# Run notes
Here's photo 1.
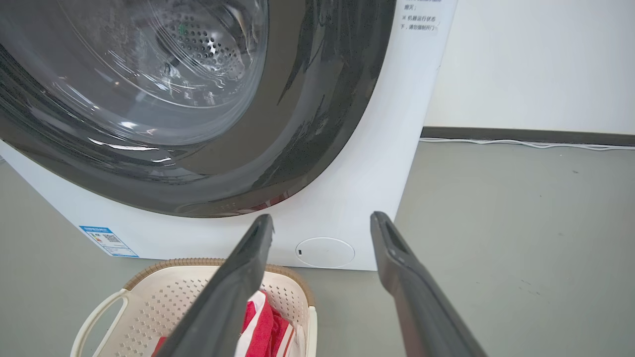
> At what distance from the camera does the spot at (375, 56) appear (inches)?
Approximately 8.3in.
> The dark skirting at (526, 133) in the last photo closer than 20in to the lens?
No.
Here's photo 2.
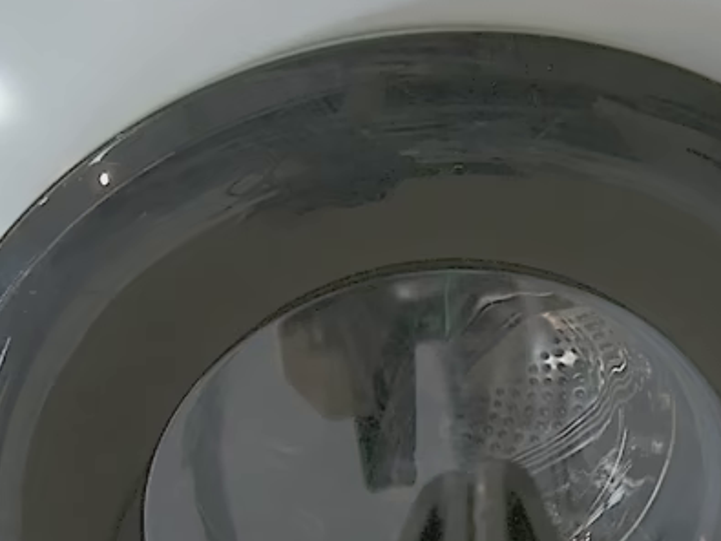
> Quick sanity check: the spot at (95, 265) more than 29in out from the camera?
No.
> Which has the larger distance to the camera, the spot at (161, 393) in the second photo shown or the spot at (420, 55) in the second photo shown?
The spot at (161, 393) in the second photo shown.
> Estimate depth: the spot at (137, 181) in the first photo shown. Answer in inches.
Approximately 13.2in.
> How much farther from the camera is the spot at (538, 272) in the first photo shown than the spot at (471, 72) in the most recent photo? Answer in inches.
5.7in.
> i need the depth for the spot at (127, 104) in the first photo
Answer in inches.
Approximately 12.5in.
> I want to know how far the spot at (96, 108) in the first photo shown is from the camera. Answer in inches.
Approximately 12.4in.
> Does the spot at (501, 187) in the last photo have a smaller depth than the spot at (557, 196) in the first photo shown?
Yes.
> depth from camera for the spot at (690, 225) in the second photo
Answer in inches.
Approximately 14.9in.
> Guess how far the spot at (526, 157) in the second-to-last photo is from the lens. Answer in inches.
Approximately 30.4in.
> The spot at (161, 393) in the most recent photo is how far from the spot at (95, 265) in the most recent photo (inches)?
Approximately 2.6in.
